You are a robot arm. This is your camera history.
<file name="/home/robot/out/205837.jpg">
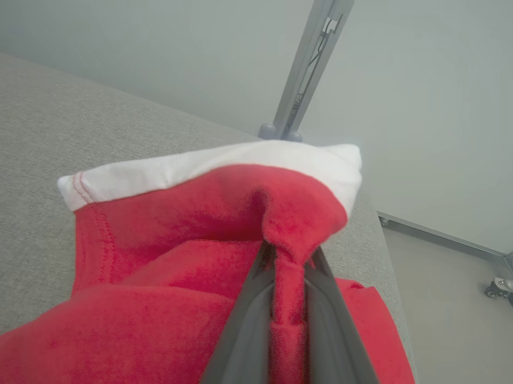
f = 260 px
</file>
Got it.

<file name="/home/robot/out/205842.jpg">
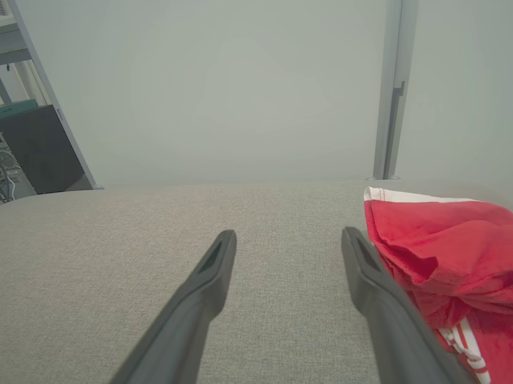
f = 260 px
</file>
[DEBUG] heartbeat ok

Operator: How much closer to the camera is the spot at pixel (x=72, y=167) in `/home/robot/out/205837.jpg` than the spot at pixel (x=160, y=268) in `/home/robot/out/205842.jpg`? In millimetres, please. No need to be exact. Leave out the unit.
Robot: 61
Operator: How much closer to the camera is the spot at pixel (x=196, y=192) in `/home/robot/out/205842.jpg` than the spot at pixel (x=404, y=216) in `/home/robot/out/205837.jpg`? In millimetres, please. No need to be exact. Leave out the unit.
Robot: 233
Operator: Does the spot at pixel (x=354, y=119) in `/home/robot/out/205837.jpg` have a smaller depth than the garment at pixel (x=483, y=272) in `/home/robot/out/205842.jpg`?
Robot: Nope.
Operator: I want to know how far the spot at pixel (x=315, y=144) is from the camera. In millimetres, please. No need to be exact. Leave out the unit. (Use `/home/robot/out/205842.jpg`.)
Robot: 762
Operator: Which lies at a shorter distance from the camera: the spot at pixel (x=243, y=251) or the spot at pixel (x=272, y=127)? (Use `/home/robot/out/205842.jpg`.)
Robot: spot at pixel (x=243, y=251)
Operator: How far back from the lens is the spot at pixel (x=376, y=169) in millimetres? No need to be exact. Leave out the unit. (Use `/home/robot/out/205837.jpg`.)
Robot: 668
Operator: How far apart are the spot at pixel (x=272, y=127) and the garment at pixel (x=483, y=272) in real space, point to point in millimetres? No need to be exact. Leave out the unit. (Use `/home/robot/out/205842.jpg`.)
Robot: 661
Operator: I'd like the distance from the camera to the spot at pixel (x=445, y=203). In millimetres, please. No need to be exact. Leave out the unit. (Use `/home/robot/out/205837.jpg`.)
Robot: 683
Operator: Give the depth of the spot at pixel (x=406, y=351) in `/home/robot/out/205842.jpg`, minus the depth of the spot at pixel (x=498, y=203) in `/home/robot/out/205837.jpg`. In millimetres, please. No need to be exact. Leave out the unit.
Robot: -581
